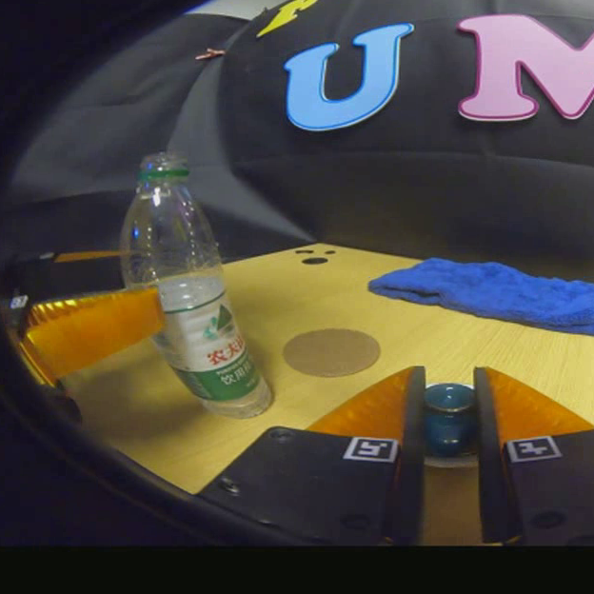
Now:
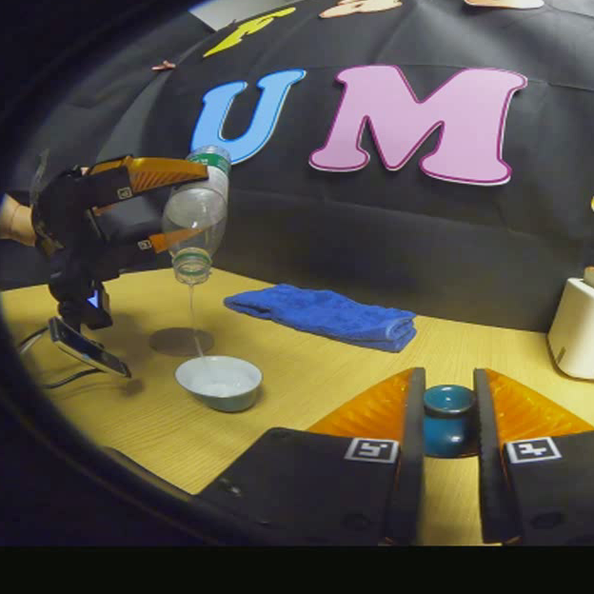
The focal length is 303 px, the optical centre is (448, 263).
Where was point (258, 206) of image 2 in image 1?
[394, 169]
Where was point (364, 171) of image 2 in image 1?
[535, 120]
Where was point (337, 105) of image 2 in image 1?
[475, 52]
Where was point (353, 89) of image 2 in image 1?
[487, 37]
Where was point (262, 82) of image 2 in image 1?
[358, 40]
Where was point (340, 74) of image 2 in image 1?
[461, 23]
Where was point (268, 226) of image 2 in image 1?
[411, 191]
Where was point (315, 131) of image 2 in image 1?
[453, 82]
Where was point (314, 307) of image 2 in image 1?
[491, 286]
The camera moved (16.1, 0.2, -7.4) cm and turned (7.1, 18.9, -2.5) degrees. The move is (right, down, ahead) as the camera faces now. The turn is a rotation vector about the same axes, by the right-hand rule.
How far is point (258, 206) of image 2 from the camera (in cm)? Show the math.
Same point in image 1: (394, 169)
Lens distortion: too large to triangulate
Depth by eye ≈ 58.8 cm
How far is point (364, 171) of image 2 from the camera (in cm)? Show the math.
Same point in image 1: (535, 120)
Lens distortion: too large to triangulate
Depth by eye ≈ 55.2 cm
